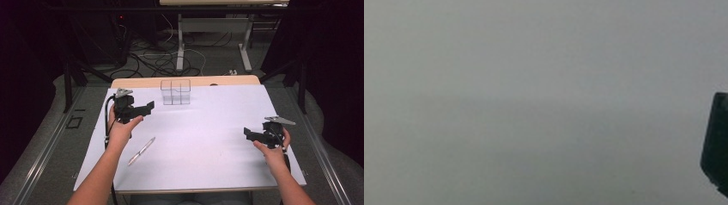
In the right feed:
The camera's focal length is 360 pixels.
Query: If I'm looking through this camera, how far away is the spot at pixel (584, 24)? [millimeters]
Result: The spot at pixel (584, 24) sits about 204mm away.
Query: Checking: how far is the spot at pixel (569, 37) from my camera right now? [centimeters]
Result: 19.9cm from the camera.
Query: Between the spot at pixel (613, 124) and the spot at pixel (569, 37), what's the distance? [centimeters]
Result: About 5.6cm.
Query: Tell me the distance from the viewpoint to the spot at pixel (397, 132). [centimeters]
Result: Roughly 17.0cm.
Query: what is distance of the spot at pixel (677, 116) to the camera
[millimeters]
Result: The camera is 174mm from the spot at pixel (677, 116).
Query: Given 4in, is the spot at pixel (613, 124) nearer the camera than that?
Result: No.
